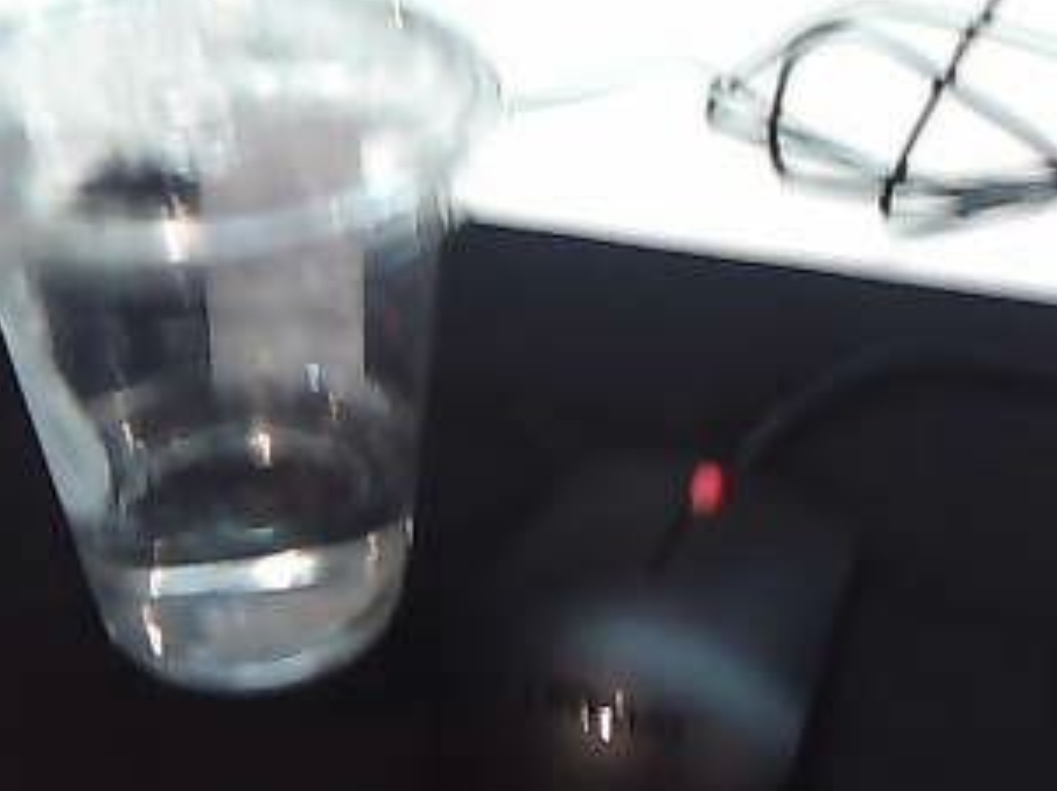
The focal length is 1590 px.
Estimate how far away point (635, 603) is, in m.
0.261
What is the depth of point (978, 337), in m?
0.375
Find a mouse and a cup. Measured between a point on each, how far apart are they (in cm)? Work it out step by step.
Mouse: pixel (638, 652), depth ≈ 25.3 cm
Cup: pixel (187, 173), depth ≈ 24.6 cm
Difference across the image ≈ 10.3 cm
Depth difference = 25.3 − 24.6 = 0.7 cm
Distance = √(difference across the image² + depth difference²) = √(10.3² + 0.7²) = 10.3 cm
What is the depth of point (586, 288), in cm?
39.4
